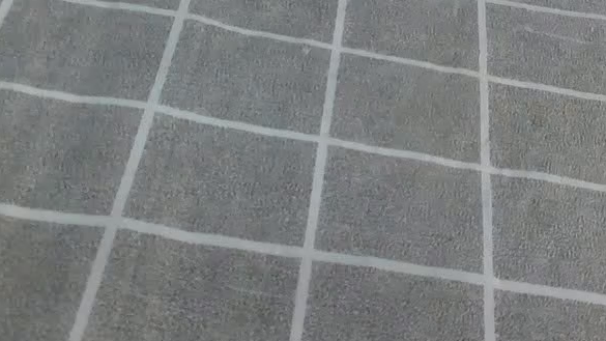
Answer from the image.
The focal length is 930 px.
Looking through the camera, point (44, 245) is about 216 mm away.
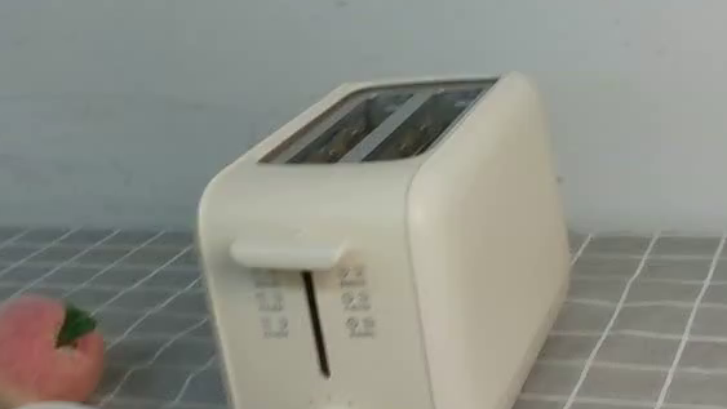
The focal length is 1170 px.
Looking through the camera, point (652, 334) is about 697 mm away.
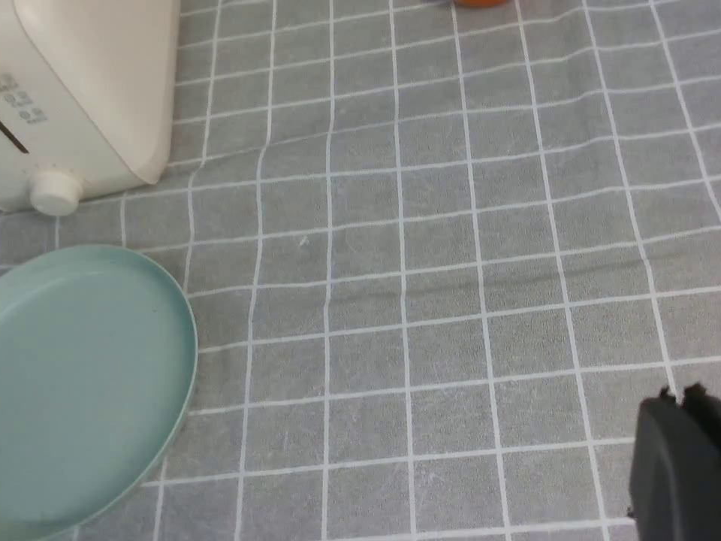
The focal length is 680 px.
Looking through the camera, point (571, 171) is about 437 mm away.
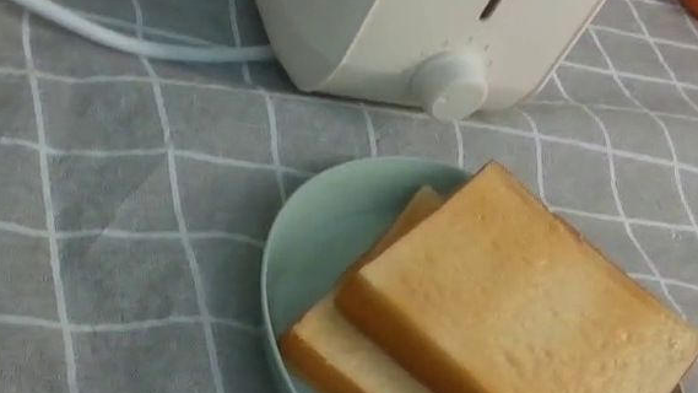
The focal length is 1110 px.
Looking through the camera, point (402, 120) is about 517 mm away.
